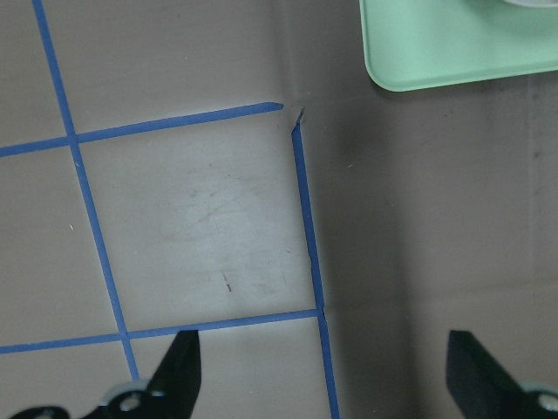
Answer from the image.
What's the range from the camera to the spot at pixel column 61, row 117 in mm?
437 mm.

Let me know the depth of the spot at pixel column 480, row 115. Report lengths in mm.
418 mm.

What's the camera's distance to the spot at pixel column 132, row 329 in mm?
489 mm.

